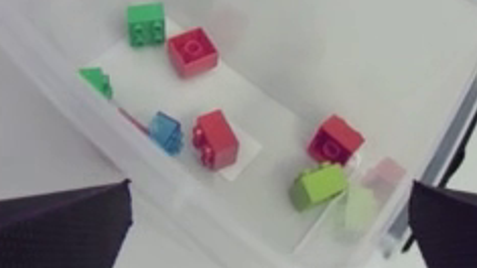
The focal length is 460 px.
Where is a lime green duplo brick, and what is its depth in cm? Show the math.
Location: (323, 181)
Edges: (291, 195), (344, 175)
Size in pixels = √((344 − 291)² + (195 − 175)²) = 57 px
Physical size ≈ 3.9 cm
Distance = focal length × physical size / size in pixels = 460 × 3.9 / 57 = 31.5 cm
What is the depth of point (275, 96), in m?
0.381
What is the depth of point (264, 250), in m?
0.139
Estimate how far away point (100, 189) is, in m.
0.088
